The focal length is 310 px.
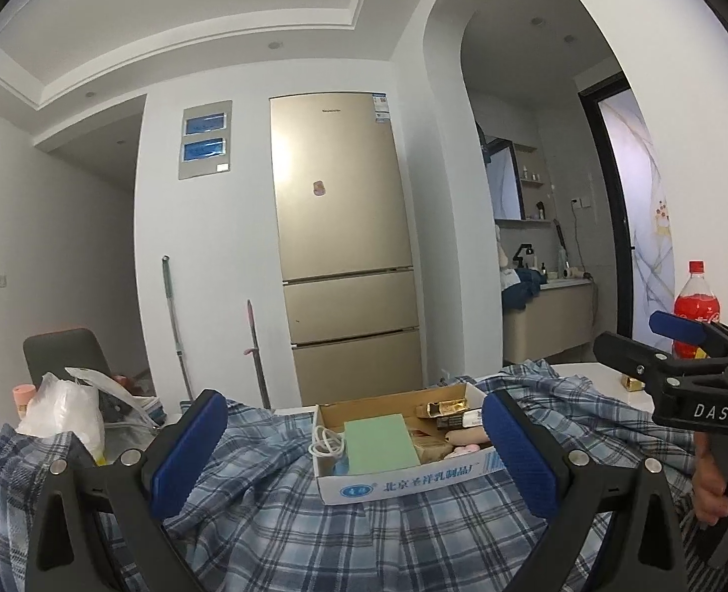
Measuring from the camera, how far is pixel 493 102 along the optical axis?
1.857 metres

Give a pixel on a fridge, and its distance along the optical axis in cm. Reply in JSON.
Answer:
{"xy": [346, 245], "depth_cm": 118.1}

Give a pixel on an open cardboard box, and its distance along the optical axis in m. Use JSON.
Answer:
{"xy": [406, 482], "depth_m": 0.260}

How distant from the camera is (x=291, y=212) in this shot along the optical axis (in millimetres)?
1133

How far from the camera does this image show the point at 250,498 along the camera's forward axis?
0.247 m

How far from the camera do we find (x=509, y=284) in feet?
4.730

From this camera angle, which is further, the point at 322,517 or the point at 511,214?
the point at 511,214

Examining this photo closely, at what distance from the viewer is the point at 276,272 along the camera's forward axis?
1617 mm

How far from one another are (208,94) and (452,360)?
217.1 centimetres

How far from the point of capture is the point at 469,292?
138.6 centimetres

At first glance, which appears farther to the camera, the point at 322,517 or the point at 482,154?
the point at 482,154

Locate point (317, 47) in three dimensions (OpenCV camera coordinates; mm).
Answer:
(-287, -1609, 1486)

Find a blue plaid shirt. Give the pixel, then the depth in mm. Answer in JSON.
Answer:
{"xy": [356, 545], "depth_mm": 198}

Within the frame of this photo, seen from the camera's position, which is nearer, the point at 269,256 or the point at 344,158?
the point at 344,158

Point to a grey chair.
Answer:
(67, 355)

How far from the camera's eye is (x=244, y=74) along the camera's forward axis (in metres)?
1.497

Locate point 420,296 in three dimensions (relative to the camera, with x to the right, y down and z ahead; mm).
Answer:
(336, 4, 1817)

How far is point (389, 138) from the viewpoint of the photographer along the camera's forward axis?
3.917 feet

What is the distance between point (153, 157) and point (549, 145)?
282.0 centimetres

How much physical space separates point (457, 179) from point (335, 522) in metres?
1.444

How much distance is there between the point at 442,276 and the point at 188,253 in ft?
4.574
